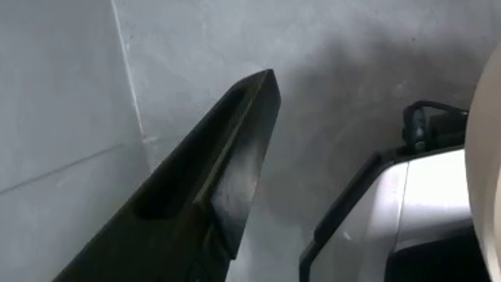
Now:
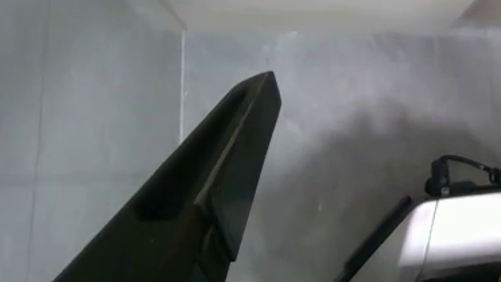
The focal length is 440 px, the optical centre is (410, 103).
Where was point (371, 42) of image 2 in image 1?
out of view
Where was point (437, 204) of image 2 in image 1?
[408, 165]
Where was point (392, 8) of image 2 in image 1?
out of view
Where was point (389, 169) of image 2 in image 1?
[374, 103]
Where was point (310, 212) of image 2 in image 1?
[291, 158]
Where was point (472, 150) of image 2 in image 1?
[469, 71]
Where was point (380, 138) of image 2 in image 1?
[359, 69]
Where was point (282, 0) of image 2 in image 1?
out of view
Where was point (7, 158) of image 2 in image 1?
out of view
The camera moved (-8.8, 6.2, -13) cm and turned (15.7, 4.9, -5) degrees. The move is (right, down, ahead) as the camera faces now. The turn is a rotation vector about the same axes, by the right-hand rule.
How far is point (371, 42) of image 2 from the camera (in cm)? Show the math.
In image 1: out of view, so can't triangulate
Depth: about 82.8 cm
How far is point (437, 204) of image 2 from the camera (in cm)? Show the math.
In image 1: (408, 165)
Lens distortion: small
Without the rotation = (408, 165) rotated by (-15.7, -4.9, 5) degrees = (357, 295)
Shift in y = 295 - 204 = 91 px
Pixels from centre = 295 - 103 = 192 px
Depth = (focal length * move down - pixels from centre * move ahead) / shift = (440 * 6.2 - 192 * (-13)) / 91 = (2728 - (-2496)) / 91 = 5224 / 91 = 57.4 cm
